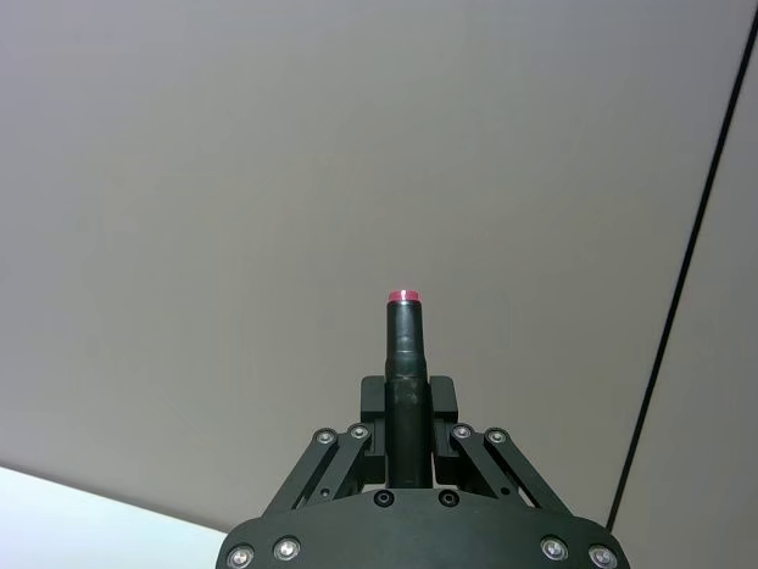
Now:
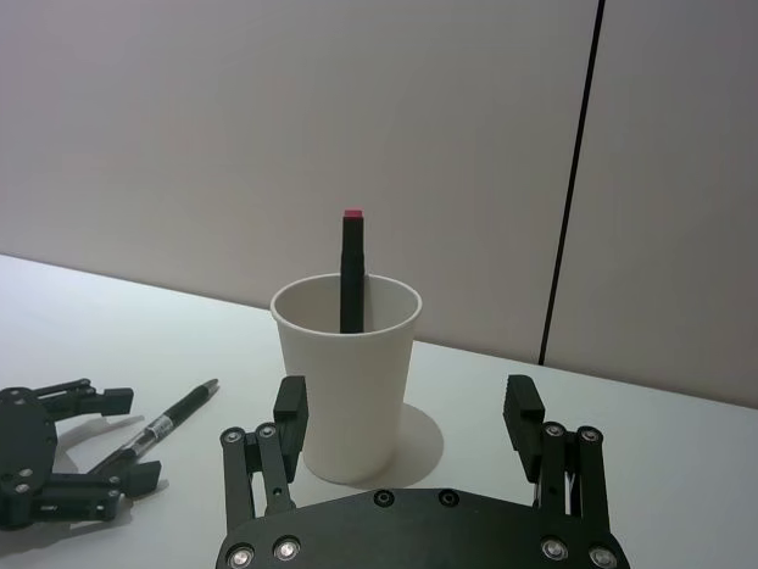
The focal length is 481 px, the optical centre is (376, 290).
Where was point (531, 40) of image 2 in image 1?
[609, 254]
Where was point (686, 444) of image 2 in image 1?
out of view
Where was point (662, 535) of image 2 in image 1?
out of view
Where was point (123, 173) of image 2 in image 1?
[5, 324]
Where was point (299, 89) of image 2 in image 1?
[284, 261]
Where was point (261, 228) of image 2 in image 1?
[205, 423]
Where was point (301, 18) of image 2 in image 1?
[299, 176]
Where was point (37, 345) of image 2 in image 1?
out of view
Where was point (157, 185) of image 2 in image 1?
[56, 348]
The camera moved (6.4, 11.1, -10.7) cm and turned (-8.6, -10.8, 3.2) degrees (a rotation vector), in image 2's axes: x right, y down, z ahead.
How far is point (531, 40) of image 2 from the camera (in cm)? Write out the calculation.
Same point in image 1: (609, 254)
Lens distortion: small
Corrected for the turn = (609, 254) rotated by (8.6, 10.8, -3.2) degrees = (737, 153)
Shift in x = 737 - 531 = 206 px
Pixels from centre = 737 - 376 = 361 px
Depth = (focal length * move right - pixels from centre * move ahead) / shift = (481 * 6.4 - 361 * (-10.7)) / 206 = (3078.4 - (-3862.7)) / 206 = 6941.1 / 206 = 33.7 cm
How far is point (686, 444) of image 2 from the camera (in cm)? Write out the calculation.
Same point in image 1: out of view, so can't triangulate
Depth by eye: about 33.3 cm
